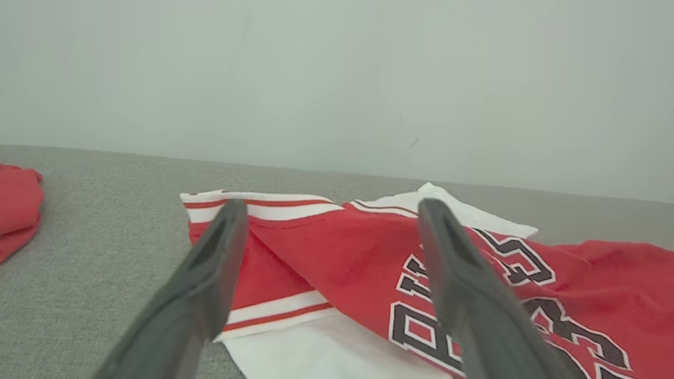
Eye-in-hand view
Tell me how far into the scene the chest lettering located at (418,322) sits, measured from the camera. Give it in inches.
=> 9.0 inches
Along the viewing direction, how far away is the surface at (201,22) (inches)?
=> 21.3 inches
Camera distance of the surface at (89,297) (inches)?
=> 9.9 inches
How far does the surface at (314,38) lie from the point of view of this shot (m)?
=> 0.572 meters
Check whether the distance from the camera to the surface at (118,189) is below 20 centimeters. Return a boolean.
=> False
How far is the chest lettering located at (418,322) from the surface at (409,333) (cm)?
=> 0.9 centimeters
